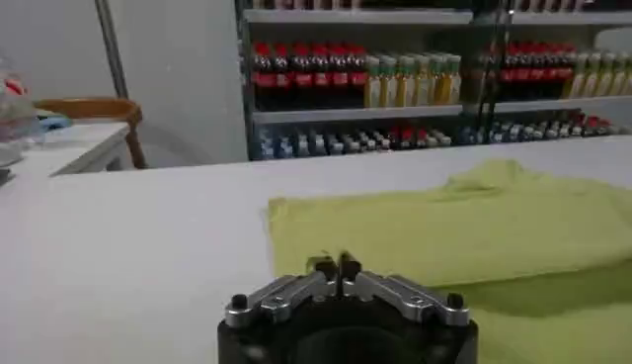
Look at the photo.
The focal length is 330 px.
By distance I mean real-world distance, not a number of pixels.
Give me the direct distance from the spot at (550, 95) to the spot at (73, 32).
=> 224.3 cm
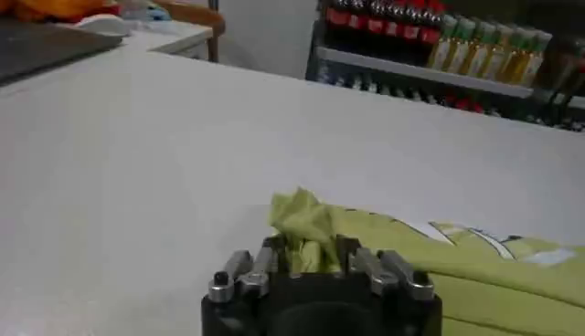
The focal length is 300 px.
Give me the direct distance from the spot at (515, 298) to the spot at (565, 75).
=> 129.4 cm
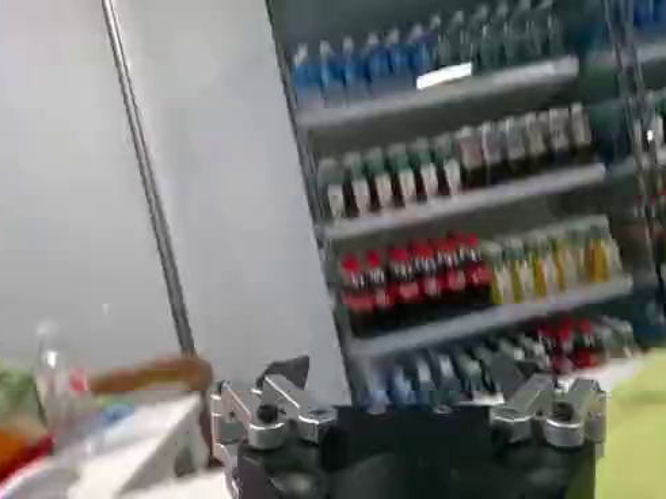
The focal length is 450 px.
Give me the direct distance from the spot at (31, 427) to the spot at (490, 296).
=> 114.3 cm
